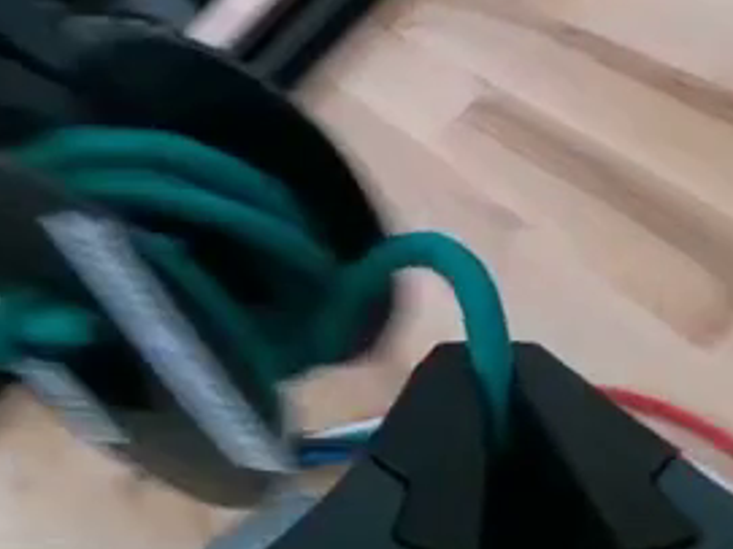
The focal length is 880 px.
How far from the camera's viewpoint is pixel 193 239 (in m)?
0.127

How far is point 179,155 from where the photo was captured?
12.7cm

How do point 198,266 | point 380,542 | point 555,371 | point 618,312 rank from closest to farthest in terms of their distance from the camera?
point 380,542
point 555,371
point 198,266
point 618,312

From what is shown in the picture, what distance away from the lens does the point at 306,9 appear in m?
0.539

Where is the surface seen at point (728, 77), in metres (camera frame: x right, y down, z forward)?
(0.140, -0.076, 0.327)

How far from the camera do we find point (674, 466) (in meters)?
0.072

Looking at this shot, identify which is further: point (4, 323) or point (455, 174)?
point (455, 174)

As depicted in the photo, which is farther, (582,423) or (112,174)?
(112,174)

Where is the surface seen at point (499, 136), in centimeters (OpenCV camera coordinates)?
(6.0, -6.2, 39.0)

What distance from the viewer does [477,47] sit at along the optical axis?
1.432ft

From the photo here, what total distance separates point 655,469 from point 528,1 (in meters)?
0.397

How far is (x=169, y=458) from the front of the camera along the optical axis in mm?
139

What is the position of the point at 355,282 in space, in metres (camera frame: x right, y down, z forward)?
(-0.001, 0.001, 0.128)

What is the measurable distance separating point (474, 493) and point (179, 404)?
2.81 inches

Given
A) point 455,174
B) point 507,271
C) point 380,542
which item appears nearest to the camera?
point 380,542

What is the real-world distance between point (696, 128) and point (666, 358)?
0.097 meters

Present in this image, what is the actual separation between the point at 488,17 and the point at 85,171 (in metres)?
0.349

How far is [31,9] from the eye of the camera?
0.506 ft

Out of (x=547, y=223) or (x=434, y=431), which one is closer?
(x=434, y=431)

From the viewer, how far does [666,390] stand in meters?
0.275

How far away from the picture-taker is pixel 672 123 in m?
0.333

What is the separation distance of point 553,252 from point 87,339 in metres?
0.235

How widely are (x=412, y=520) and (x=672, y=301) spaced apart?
9.80 inches
